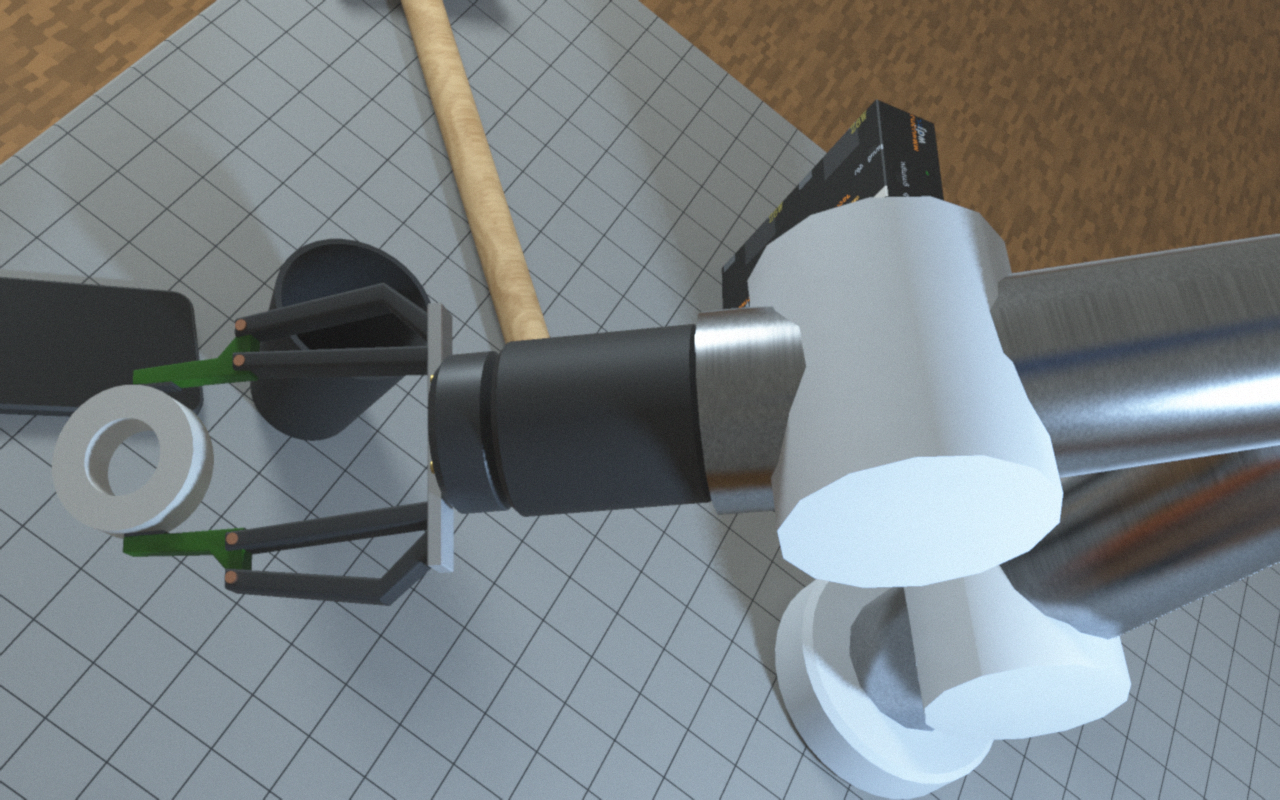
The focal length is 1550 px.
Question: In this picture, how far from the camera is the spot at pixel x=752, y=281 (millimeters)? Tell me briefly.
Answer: About 595 mm from the camera.

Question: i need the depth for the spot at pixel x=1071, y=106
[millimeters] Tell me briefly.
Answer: The depth is 2755 mm.

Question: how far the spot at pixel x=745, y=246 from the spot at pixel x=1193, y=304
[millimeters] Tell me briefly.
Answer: That's roughly 448 mm.

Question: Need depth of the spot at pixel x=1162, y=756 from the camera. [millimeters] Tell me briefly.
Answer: It's about 960 mm away.

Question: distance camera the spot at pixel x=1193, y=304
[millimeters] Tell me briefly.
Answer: The spot at pixel x=1193, y=304 sits about 542 mm away.

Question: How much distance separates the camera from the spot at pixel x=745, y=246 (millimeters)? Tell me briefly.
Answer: About 966 mm.

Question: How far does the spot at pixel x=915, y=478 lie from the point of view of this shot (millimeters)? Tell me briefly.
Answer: It's 516 mm away.

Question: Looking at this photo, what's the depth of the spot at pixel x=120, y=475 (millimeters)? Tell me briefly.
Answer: The spot at pixel x=120, y=475 sits about 722 mm away.

